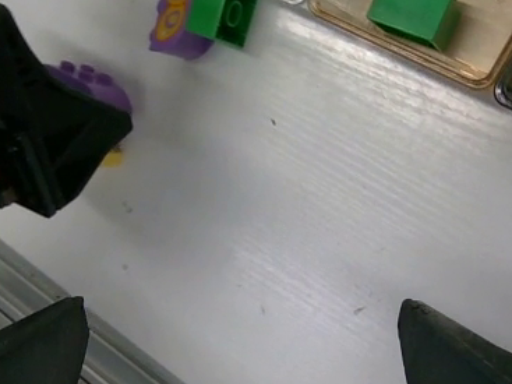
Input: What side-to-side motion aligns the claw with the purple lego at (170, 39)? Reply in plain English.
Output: 4.3cm to the left, approximately.
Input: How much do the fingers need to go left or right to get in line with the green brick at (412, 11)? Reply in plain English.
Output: I'd say 6.8cm to the right.
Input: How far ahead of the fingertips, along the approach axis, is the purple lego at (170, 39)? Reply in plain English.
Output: Close to 18.5cm.
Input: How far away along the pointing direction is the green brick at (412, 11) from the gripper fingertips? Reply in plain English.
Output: About 13.9cm, forward only.
